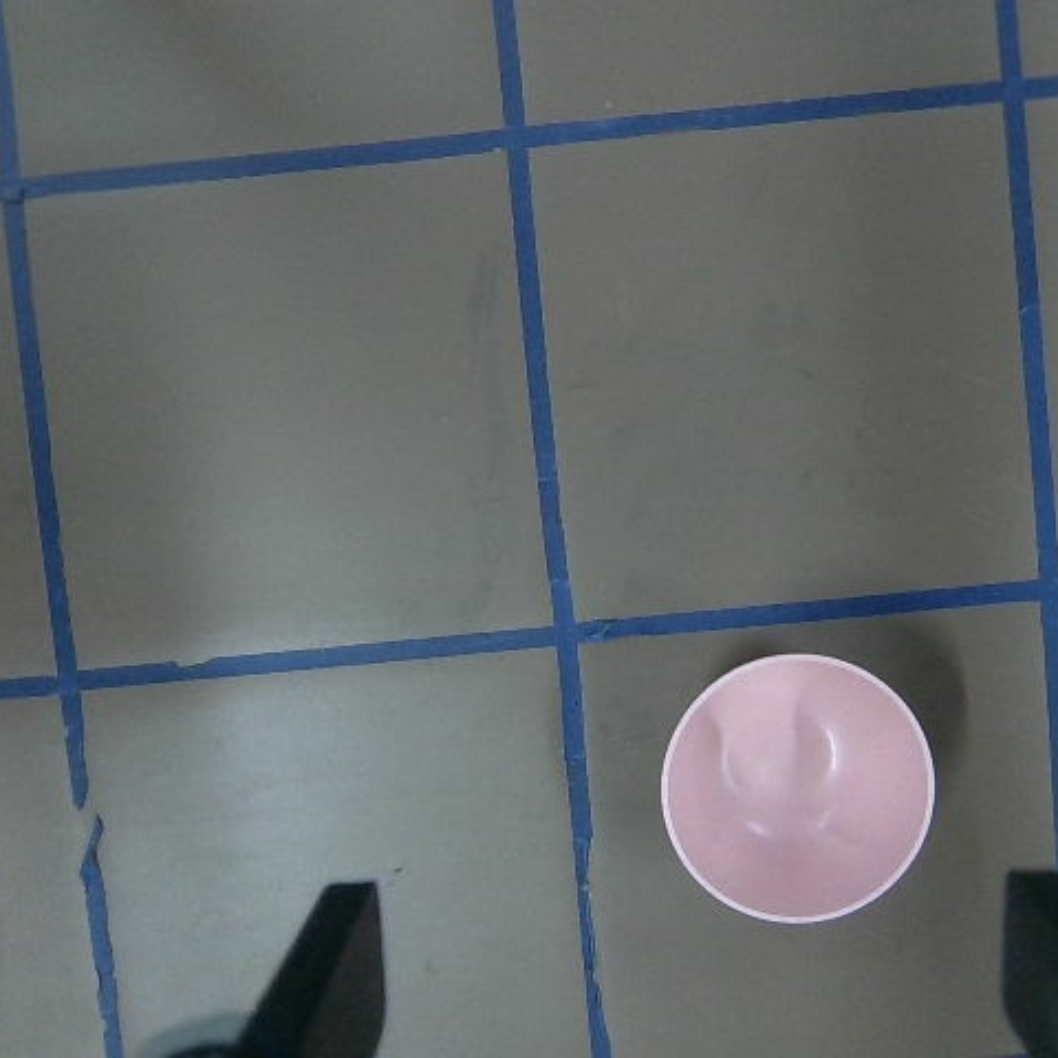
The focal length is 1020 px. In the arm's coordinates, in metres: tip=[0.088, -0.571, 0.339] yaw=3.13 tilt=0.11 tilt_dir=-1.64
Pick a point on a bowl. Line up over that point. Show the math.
Bowl: at (799, 765)
Spot straight below the gripper: (638, 653)
Offset right in the picture ≈ 0.076 m
Offset up in the picture ≈ -0.056 m
Picture right, in the arm's axes = (cos(yaw), sin(yaw)) = (cos(3.13), sin(3.13)) = (-1.000, 0.012)
Picture up, in the arm's axes = (-sin(yaw), cos(yaw)) = (-0.012, -1.000)
Move = offset right × picture right + offset up × picture up = 0.076 × (-1.000, 0.012) + (-0.056) × (-0.012, -1.000) = (-0.075, 0.057) m
Goal = tip + move = (0.088, -0.571) + (-0.075, 0.057) = (0.013, -0.514) m
Distance to move = √((-0.075)² + 0.057²) = 0.094 m
Already lined up (within 0.02 m)? 0.094 ≥ 0.02, so no
